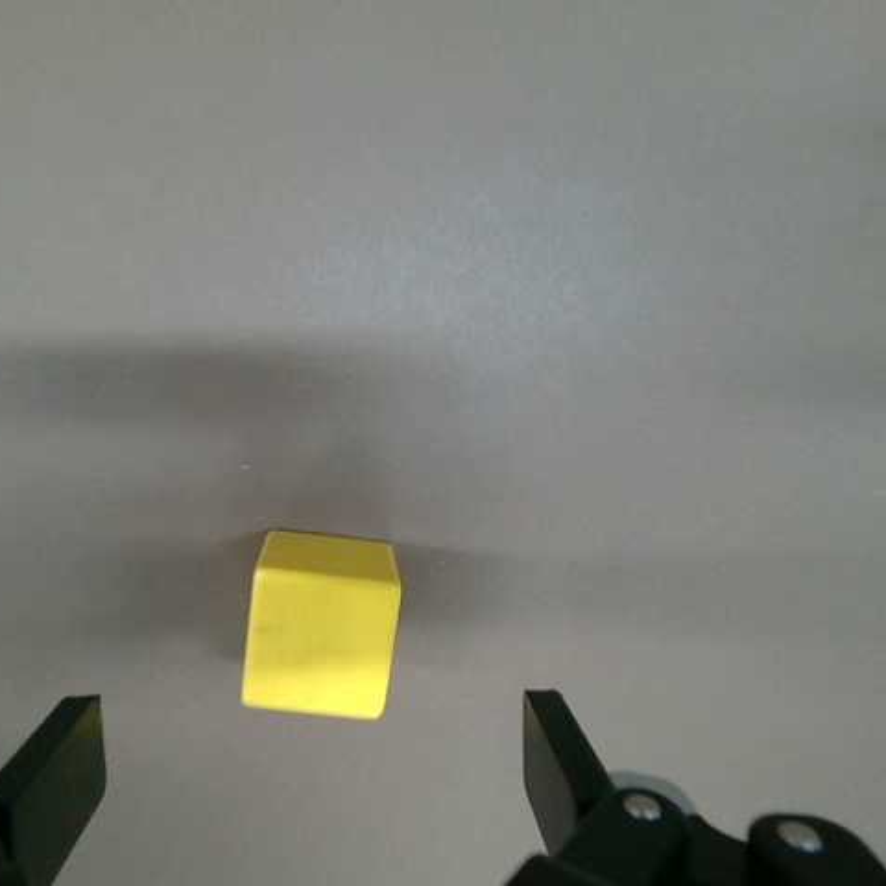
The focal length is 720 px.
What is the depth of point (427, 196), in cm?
26.1
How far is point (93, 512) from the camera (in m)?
0.278
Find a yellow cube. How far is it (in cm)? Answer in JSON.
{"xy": [318, 624], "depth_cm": 23.8}
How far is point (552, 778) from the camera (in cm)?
12.5
